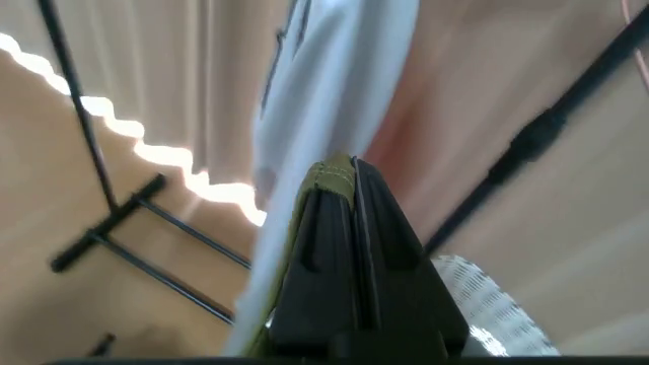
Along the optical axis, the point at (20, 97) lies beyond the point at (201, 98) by 216 millimeters.
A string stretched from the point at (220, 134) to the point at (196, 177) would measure 214 millimeters.
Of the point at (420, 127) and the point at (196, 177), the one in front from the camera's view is the point at (420, 127).
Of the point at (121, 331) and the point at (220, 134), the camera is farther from the point at (220, 134).
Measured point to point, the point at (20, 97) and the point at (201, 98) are 720 millimeters apart.
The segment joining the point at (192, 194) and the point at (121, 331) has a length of 409 millimeters.
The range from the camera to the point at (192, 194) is 1017 millimeters.
